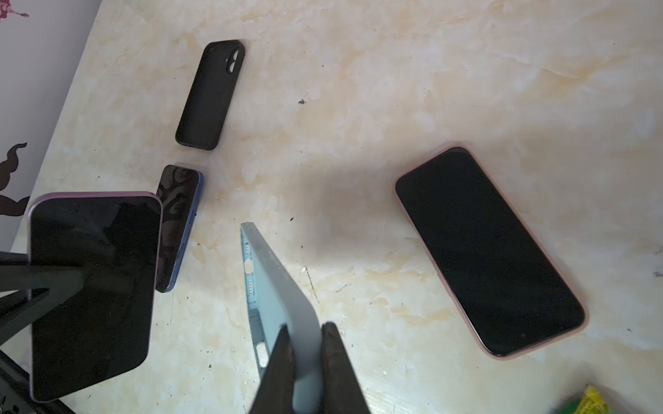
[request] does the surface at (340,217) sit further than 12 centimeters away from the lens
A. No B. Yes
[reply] B
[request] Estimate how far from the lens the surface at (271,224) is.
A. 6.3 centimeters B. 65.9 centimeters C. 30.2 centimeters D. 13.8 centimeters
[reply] C
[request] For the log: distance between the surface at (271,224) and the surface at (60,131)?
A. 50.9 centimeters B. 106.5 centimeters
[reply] A
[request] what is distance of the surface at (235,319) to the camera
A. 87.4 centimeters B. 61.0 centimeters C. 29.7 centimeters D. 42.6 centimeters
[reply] C
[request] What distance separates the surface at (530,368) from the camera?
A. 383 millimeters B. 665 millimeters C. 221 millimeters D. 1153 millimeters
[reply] C
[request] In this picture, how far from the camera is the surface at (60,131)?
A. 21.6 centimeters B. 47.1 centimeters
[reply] B
